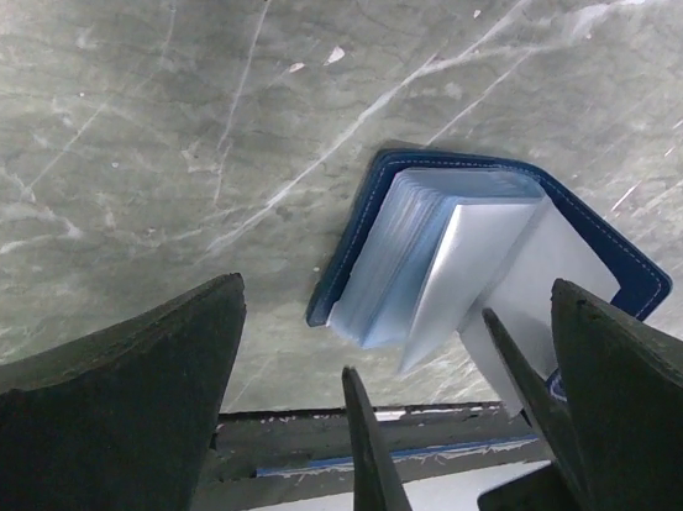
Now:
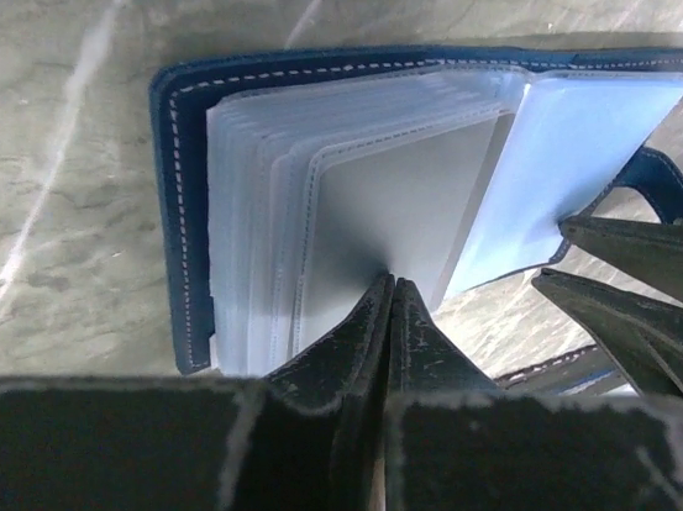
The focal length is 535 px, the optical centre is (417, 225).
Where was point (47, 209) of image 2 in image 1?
[313, 171]
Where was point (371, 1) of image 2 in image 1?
[497, 109]
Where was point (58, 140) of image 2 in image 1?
[342, 137]
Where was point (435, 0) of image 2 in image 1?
[524, 115]
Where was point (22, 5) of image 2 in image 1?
[370, 77]
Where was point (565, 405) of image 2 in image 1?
on the gripper
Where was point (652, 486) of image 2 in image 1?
on the gripper
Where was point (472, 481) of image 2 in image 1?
on the gripper
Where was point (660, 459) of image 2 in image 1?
on the gripper
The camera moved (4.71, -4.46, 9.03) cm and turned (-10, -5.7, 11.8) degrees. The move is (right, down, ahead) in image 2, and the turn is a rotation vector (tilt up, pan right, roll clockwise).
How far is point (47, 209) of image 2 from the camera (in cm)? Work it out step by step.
Match in image 1: (313, 171)
Lens distortion: small
Corrected for the turn = (313, 171) rotated by (10, 5.7, -11.8) degrees = (346, 94)
Shift in x = 346 − 47 = 299 px
Pixels from centre = 346 − 417 = -71 px
Depth = (focal length × move right − pixels from centre × move ahead) ÷ shift = (535 × 4.71 − (-71) × 9.03) ÷ 299 = (2519.85 − (-641.13)) ÷ 299 = 3160.98 ÷ 299 = 10.6 cm
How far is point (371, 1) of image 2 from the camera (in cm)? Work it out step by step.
Match in image 1: (497, 109)
Lens distortion: small
Corrected for the turn = (497, 109) rotated by (10, 5.7, -11.8) degrees = (521, -17)
Shift in x = 521 − 371 = 150 px
Pixels from centre = 521 − 417 = 104 px
Depth = (focal length × move right − pixels from centre × move ahead) ÷ shift = (535 × 4.71 − 104 × 9.03) ÷ 150 = (2519.85 − 939.12) ÷ 150 = 1580.73 ÷ 150 = 10.5 cm
